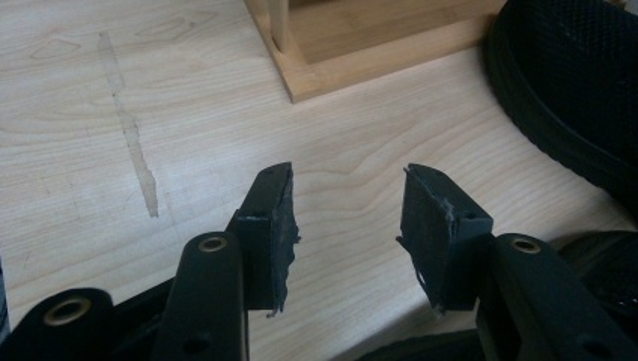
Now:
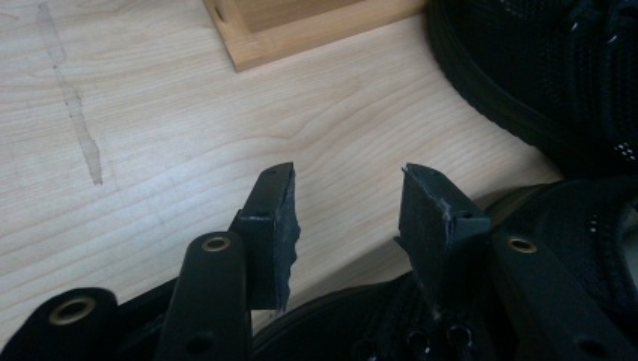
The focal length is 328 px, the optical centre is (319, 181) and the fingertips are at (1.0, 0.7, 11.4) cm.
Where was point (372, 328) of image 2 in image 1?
out of view
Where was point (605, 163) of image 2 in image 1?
out of view
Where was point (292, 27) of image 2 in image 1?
[350, 59]
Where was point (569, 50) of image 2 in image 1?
out of view
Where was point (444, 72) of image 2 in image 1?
[503, 107]
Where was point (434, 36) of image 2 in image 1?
[492, 69]
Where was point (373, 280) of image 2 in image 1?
[437, 330]
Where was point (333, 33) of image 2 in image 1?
[390, 66]
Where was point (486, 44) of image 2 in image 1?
[555, 81]
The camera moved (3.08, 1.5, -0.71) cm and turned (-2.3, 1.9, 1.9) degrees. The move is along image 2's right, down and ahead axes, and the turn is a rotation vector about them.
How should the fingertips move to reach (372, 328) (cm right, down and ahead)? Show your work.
In image 1: out of view, so can't triangulate
Estimated depth ~ 12.2 cm
Right of the camera = (x - centre x) * depth / focal length = (372 - 319) * 12.2 / 328 = 2.0 cm
Down from the camera = (y - centre y) * depth / focal length = (328 - 181) * 12.2 / 328 = 5.5 cm
From the fingertips = (right, down, depth) - fingertips = (2.0, 5.5, 12.2) - (1.0, 0.7, 11.4) = (1.0, 4.8, 0.8) cm
Would the fingertips close on that exact spot? no
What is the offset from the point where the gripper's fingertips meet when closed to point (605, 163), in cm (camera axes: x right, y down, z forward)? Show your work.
In image 1: out of view, so can't triangulate
Estimated depth ~ 20.0 cm
Right of the camera ~ 17.7 cm
Down from the camera ~ -1.1 cm
From the fingertips = (right, down, depth) - fingertips = (17.7, -1.1, 20.0) - (1.0, 0.7, 11.4) = (16.7, -1.8, 8.6) cm
Would the fingertips close on that exact spot? no
